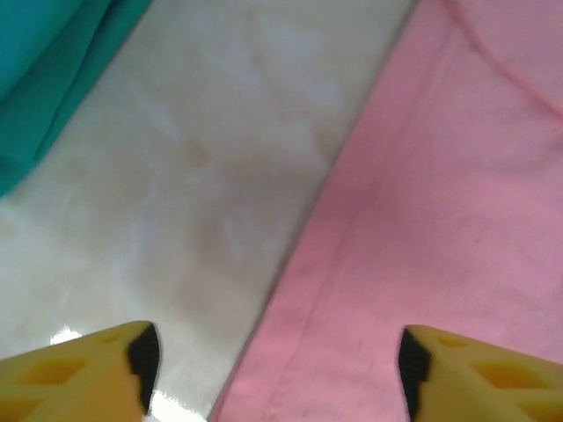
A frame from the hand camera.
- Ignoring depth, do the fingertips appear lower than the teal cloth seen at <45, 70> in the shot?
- yes
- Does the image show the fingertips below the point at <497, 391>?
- no
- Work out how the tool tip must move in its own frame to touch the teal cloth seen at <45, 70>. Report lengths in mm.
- 74 mm to the left, then 65 mm up, then 47 mm forward
